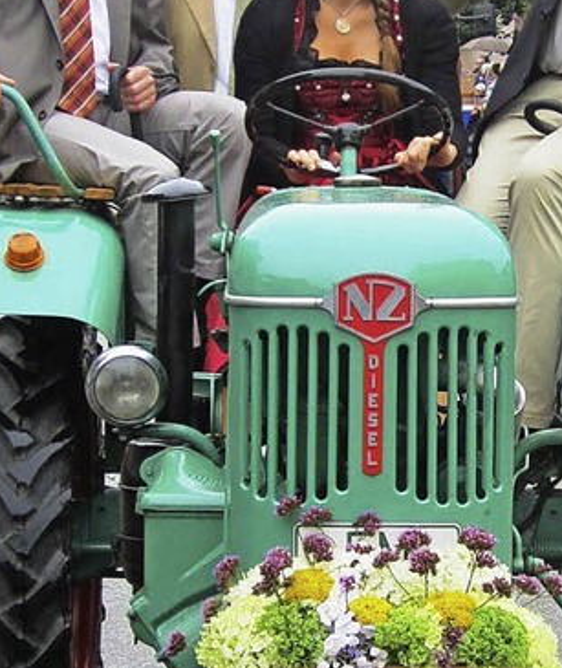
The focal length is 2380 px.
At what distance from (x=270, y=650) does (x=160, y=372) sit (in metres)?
0.97

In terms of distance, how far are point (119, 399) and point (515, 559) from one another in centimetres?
84

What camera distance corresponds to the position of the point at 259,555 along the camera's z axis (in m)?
4.21

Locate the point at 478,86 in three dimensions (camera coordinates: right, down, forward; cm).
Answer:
(206, -258, 2473)

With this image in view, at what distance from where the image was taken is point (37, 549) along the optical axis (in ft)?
15.9

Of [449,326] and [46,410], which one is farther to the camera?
[46,410]

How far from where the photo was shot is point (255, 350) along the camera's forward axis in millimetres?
4208

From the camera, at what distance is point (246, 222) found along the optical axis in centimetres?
453

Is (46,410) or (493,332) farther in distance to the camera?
(46,410)

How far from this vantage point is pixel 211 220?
5634mm

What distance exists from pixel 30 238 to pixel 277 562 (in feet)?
4.65

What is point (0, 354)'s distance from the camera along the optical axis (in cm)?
513

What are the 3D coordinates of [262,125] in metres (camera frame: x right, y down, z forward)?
(-0.04, -0.48, 5.50)

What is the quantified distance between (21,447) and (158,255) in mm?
501

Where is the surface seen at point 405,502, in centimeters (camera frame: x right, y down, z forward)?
(22, 29, 417)

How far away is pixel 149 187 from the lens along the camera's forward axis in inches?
211

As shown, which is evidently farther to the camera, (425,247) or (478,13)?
(478,13)

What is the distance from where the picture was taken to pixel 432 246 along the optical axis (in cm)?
424

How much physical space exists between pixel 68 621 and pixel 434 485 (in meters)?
1.08

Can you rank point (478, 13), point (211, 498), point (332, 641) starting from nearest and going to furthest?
point (332, 641) < point (211, 498) < point (478, 13)

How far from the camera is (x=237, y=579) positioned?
4.20 metres

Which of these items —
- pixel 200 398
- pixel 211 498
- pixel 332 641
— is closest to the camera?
pixel 332 641

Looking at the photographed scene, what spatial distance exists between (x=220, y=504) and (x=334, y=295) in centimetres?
48
